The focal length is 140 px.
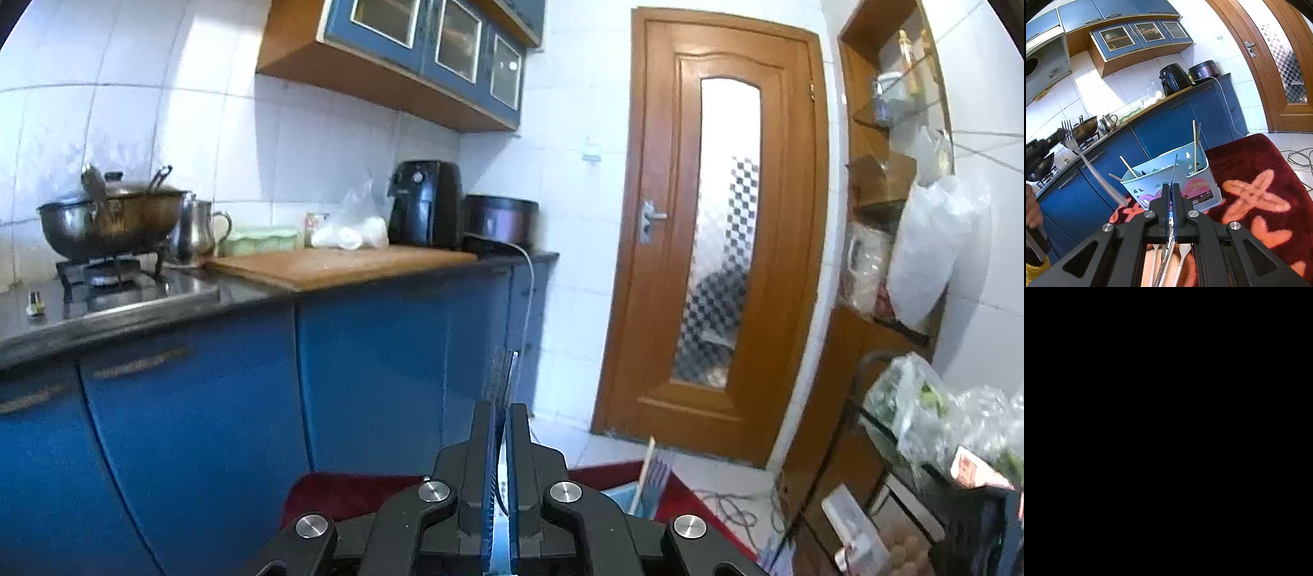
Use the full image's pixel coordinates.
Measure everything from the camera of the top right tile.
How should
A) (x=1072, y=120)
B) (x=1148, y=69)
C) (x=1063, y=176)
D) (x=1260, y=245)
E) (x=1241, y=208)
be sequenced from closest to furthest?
(x=1260, y=245) → (x=1241, y=208) → (x=1063, y=176) → (x=1072, y=120) → (x=1148, y=69)

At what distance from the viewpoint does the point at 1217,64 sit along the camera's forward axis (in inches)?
51.70

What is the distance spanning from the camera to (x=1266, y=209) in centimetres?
18.2

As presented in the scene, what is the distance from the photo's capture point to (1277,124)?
3.735ft

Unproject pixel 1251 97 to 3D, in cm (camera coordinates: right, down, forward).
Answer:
(90.4, -52.2, 124.4)

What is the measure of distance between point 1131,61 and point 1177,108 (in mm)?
737

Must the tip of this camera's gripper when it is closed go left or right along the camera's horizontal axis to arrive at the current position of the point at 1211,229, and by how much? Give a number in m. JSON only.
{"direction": "right", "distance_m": 0.023}

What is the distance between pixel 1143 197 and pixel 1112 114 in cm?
96.4

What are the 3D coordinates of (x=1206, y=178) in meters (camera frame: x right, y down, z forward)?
(0.070, 0.067, 0.247)

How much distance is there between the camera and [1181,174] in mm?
243

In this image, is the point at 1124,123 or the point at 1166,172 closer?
the point at 1166,172

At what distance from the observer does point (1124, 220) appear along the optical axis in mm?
358

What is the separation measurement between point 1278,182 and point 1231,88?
4.503 feet

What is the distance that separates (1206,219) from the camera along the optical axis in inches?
2.76

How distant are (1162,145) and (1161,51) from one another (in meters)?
1.074

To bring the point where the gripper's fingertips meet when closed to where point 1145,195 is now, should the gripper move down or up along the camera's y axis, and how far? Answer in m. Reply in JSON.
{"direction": "down", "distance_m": 0.066}

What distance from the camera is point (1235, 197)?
0.253 meters

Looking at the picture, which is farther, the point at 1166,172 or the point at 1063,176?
the point at 1063,176

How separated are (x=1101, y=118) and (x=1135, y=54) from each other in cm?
64.9

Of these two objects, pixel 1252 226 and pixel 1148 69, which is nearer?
pixel 1252 226

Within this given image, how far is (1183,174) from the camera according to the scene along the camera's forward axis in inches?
9.53

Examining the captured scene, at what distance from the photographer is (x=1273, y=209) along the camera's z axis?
169mm

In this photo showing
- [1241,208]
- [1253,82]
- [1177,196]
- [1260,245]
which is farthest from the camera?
[1253,82]

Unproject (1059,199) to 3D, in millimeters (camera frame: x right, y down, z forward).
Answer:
(-617, 297, 514)

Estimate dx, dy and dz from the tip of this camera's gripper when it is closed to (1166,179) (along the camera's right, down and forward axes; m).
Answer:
(-0.006, 0.023, 0.123)

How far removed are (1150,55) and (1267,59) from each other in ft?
3.919

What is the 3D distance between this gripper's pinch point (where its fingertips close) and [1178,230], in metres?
0.060
